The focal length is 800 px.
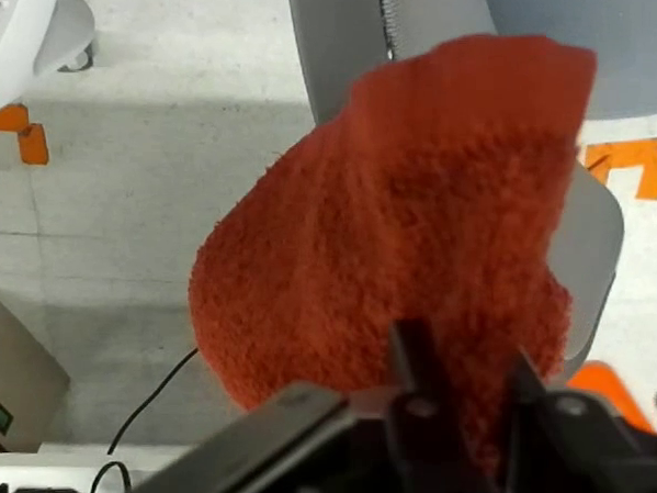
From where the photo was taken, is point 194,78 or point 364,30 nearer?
point 364,30

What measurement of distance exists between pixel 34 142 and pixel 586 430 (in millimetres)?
1344

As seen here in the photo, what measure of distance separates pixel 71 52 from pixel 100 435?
95.9 cm

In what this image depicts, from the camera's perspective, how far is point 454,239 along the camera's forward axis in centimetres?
16.5

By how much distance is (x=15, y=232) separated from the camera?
1412 mm

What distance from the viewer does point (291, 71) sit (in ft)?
4.292

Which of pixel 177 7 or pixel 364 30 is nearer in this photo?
pixel 364 30

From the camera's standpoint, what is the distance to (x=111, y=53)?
4.201 feet

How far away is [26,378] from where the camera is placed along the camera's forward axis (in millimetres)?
1429

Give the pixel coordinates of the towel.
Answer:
(383, 238)

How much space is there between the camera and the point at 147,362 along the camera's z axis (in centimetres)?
153.8

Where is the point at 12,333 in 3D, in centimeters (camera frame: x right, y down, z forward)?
(-57.9, 15.9, 145.9)

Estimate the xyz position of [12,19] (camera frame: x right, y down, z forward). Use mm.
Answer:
(-288, -206, 742)

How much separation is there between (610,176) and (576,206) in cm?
82.9

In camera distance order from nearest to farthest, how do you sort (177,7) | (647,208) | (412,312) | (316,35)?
(412,312)
(316,35)
(177,7)
(647,208)

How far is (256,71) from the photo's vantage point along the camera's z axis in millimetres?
1306

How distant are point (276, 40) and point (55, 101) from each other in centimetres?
37.3

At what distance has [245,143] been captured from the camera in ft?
4.438
